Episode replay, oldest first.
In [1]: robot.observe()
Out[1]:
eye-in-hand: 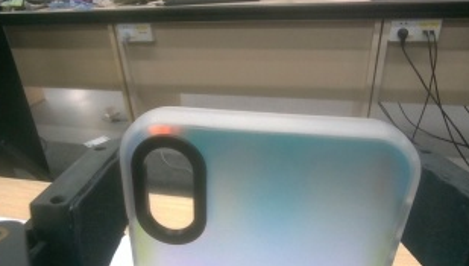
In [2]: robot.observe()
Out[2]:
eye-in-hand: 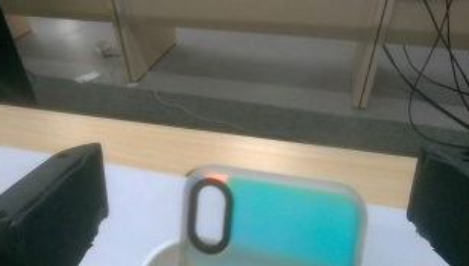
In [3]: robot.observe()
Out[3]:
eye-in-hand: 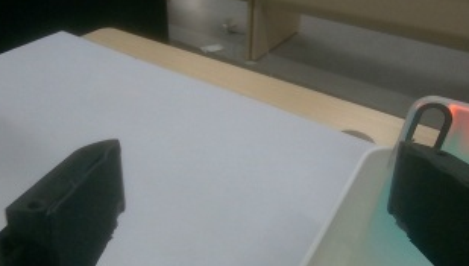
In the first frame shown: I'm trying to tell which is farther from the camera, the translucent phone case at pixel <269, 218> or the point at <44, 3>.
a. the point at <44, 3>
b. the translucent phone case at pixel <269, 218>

a

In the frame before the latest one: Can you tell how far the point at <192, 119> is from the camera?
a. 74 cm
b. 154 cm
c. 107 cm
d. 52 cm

b

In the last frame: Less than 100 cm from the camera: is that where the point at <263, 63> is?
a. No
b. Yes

a

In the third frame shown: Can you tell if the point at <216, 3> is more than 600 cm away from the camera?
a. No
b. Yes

a

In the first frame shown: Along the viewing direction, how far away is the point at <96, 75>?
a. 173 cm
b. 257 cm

a

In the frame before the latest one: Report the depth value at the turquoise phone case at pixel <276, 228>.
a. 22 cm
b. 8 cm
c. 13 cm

c

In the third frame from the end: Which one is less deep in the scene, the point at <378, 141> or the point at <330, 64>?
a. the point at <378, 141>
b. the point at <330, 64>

a

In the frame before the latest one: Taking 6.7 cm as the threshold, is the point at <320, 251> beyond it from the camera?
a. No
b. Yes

b

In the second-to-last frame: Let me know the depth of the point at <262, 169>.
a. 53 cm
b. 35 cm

b

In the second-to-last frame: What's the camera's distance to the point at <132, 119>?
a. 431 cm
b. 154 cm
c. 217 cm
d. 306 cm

b

